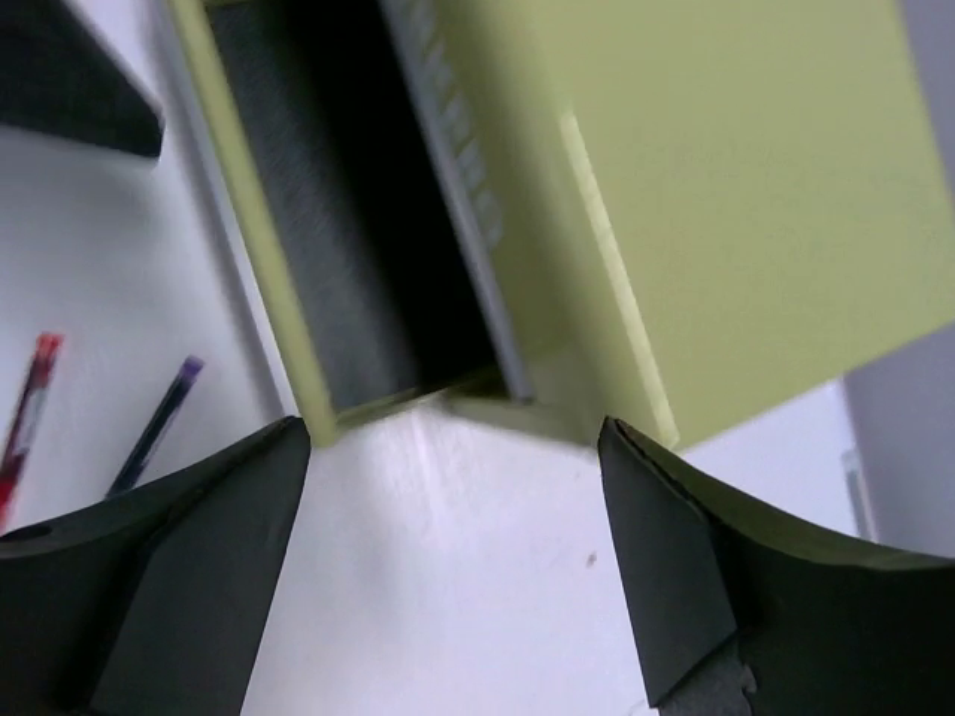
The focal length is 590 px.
how far till the fingertips are even with the red pen at (x=21, y=433)
Tell me briefly.
Close to 2.9in.
Please say if the red pen at (x=21, y=433) is on the left or right of the tool. Tell me briefly.
Left, no doubt.
